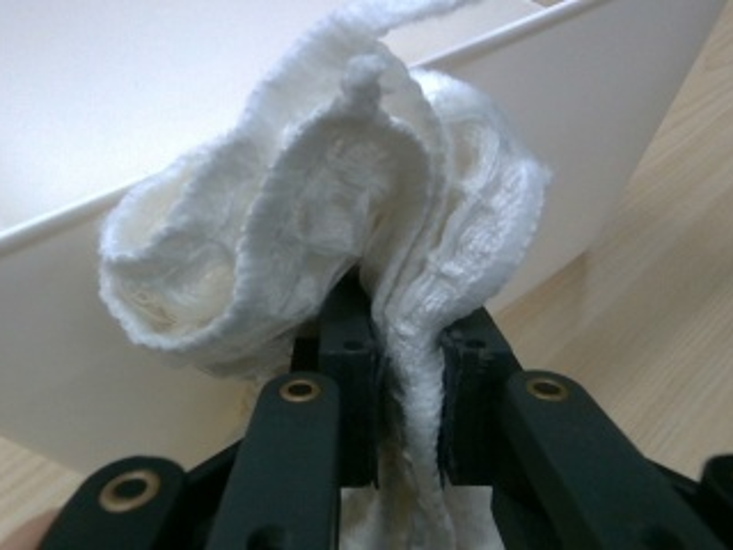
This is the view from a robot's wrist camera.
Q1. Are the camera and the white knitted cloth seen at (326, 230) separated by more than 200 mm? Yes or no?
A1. no

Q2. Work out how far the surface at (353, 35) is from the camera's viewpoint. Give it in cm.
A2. The surface at (353, 35) has a depth from the camera of 8.0 cm.

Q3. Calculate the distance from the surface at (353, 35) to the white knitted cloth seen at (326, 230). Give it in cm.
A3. The Euclidean distance from the surface at (353, 35) to the white knitted cloth seen at (326, 230) measures 3.2 cm.

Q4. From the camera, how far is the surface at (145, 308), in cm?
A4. The camera is separated from the surface at (145, 308) by 8.4 cm.

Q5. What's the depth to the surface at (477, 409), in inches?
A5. The surface at (477, 409) lies at roughly 3.1 in from the camera.

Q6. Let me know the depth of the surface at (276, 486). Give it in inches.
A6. From where the picture was taken, the surface at (276, 486) is about 2.1 in away.

